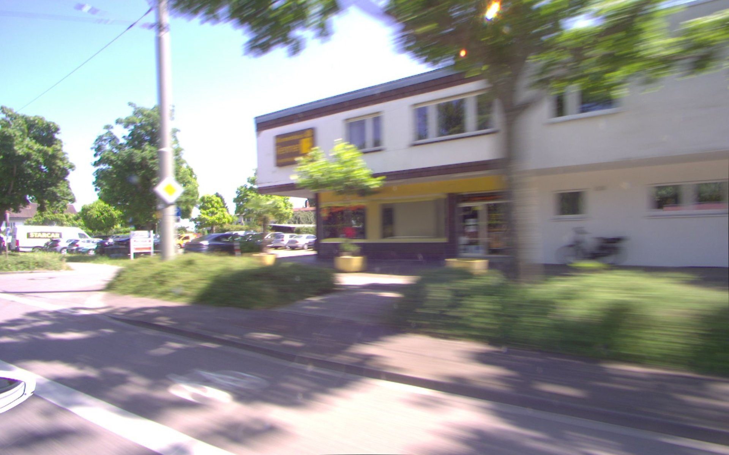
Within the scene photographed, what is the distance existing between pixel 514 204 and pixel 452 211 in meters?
9.42

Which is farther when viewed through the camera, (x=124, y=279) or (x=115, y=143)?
(x=115, y=143)

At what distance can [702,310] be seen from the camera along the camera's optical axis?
4129mm

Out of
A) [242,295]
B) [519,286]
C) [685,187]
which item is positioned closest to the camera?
[519,286]

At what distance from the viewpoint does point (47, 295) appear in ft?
33.9

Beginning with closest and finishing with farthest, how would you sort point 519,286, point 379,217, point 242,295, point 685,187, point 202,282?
1. point 519,286
2. point 242,295
3. point 202,282
4. point 685,187
5. point 379,217

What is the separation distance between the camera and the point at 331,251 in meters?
18.6

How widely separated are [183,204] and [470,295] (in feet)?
76.7

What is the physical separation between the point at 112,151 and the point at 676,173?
27.8 meters

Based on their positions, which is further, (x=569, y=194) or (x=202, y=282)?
(x=569, y=194)

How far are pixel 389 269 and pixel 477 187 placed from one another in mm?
4725

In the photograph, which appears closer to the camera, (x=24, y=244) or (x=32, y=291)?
(x=32, y=291)

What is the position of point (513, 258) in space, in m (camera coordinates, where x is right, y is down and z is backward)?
(2.37, 0.36, -5.92)

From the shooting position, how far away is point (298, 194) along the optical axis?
19.2 m

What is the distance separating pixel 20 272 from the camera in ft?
56.4

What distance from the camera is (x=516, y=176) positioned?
5.91 metres

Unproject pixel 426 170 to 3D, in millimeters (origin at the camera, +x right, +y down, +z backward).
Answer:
(2261, -2249, -13669)

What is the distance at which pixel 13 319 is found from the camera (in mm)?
7375

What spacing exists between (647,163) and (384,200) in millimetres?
9570

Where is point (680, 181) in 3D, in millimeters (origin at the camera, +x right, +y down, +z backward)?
(9571, -1556, -11285)

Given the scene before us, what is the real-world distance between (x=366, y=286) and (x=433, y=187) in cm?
715

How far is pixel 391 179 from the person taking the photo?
572 inches

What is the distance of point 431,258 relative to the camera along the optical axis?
15.8 meters
